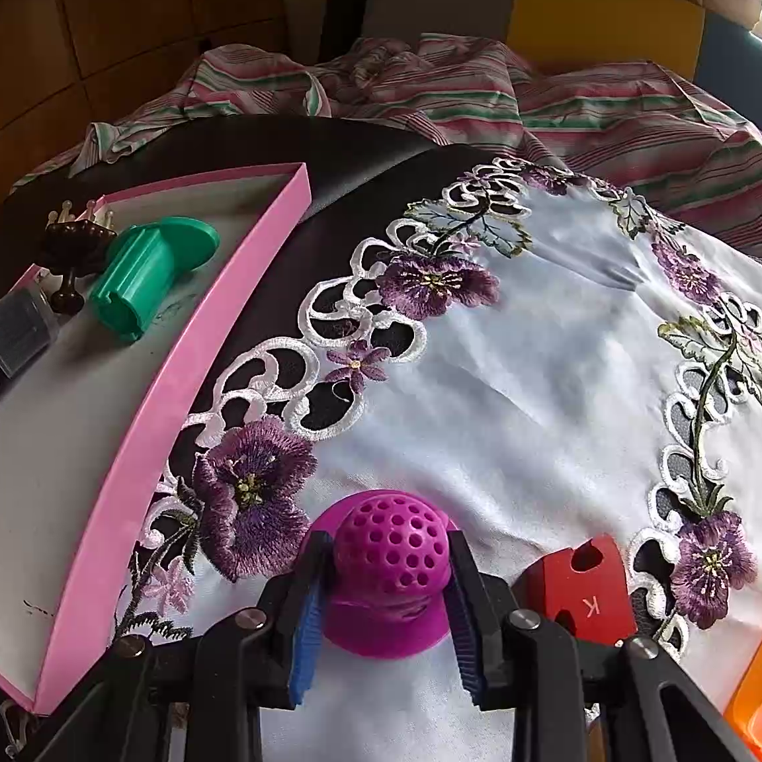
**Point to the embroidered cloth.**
x=561, y=368

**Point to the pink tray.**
x=184, y=395

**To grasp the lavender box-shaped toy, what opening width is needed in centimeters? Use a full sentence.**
The camera can't see the lavender box-shaped toy from here.

